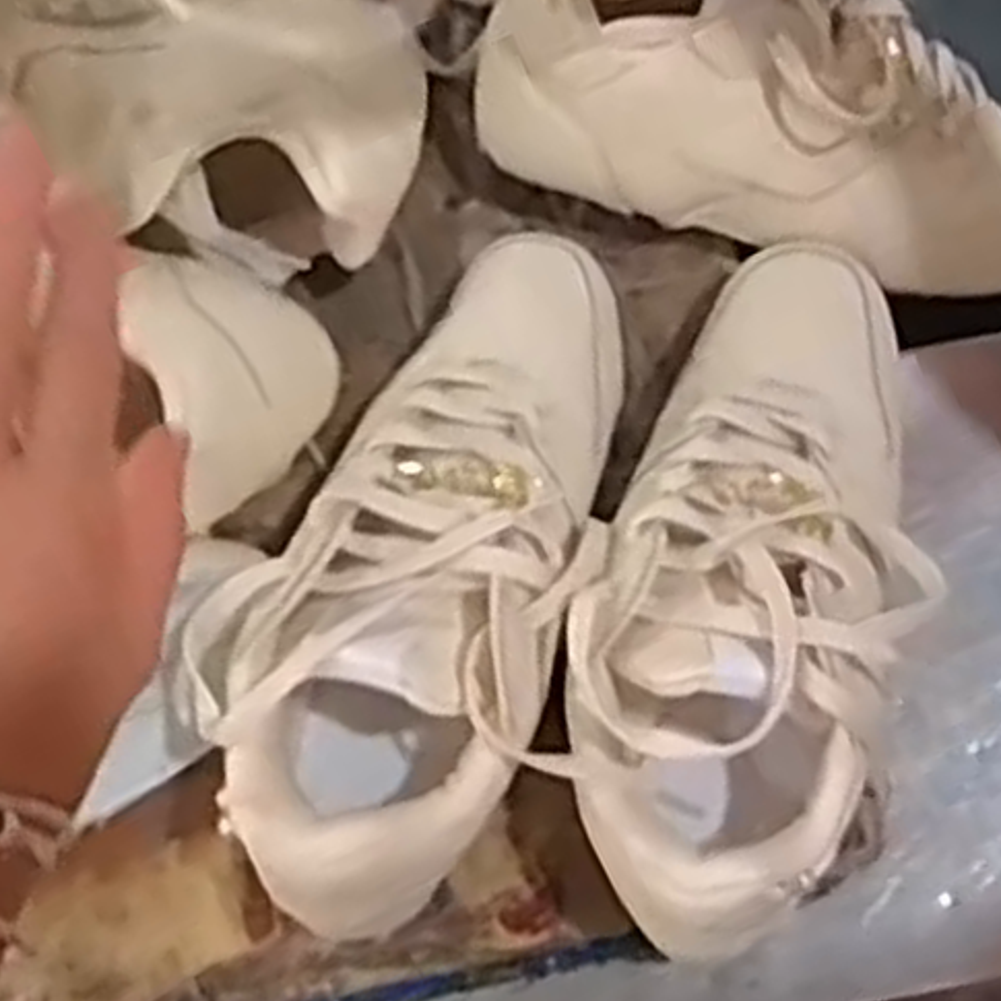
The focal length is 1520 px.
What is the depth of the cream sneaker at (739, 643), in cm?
50.0
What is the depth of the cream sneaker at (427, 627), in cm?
50.8
